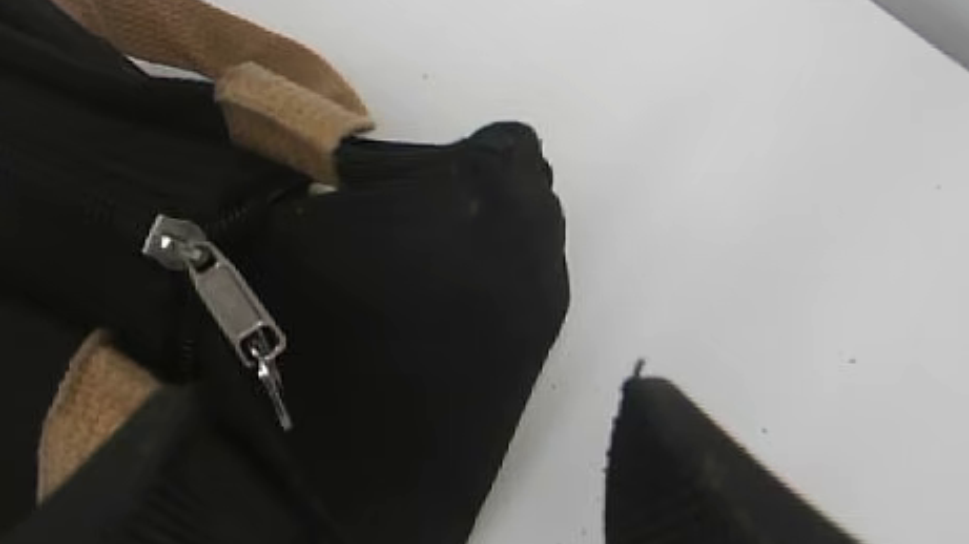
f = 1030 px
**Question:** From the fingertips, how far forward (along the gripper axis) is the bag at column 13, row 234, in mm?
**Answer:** 72 mm

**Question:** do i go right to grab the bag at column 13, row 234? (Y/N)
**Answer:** N

